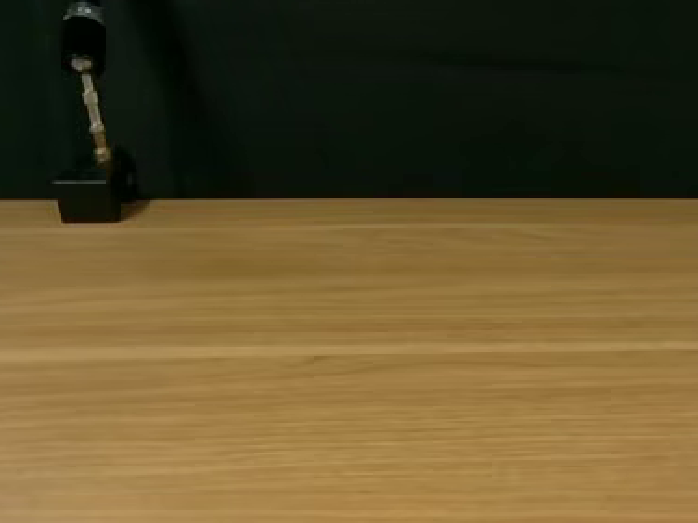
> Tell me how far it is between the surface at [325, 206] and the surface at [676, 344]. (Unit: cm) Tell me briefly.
About 30.6 cm, straight-line.
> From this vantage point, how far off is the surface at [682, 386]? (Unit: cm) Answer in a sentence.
It's about 37.2 cm away.
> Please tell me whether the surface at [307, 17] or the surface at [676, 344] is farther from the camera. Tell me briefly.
Farther: the surface at [307, 17]
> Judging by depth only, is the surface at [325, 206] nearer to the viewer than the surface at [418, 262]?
no
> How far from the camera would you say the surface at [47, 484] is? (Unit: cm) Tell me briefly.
Depth: 33.1 cm.
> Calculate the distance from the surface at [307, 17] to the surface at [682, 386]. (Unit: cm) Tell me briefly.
roughly 46.5 cm
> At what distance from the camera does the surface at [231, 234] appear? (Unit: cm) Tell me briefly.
56.8 cm or so.
